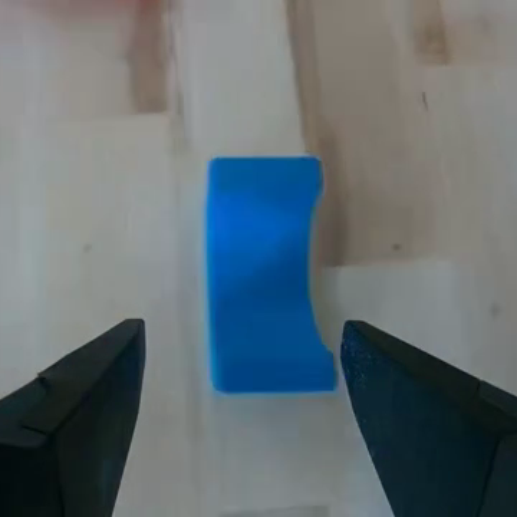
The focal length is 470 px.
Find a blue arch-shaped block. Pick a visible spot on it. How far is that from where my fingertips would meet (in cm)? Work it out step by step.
Where the fingertips would meet: at (253, 344), depth ~ 11.0 cm
Blue arch-shaped block: at (267, 273), depth ~ 13.0 cm
Forward = object depth - fingertip depth = 13.0 - 11.0 = 2.0 cm
Right of the fingertips ~ 0.6 cm
Down from the fingertips ~ -1.6 cm
Total distance = sqrt(forward**2 + right**2 + down**2) = sqrt(2.0**2 + 0.6**2 + (-1.6)**2) = 2.6 cm
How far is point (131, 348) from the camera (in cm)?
9.0
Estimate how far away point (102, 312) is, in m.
0.142
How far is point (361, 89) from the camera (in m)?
0.158
